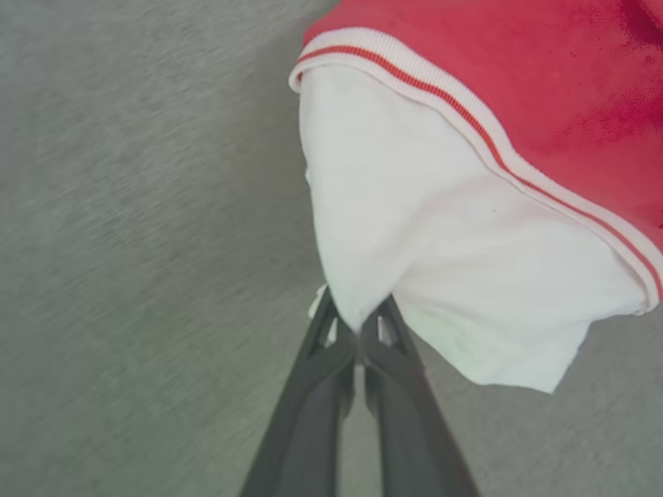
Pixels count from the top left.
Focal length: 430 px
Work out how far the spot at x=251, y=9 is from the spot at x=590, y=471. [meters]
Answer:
0.280
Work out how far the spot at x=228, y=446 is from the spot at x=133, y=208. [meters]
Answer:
0.102
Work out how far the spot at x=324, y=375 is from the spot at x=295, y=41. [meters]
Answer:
0.180
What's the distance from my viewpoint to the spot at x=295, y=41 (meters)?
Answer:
0.204
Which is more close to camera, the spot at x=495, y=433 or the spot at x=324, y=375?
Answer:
spot at x=324, y=375
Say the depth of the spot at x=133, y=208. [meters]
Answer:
0.180
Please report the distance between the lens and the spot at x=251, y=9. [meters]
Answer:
0.205
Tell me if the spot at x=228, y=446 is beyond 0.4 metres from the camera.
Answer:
no
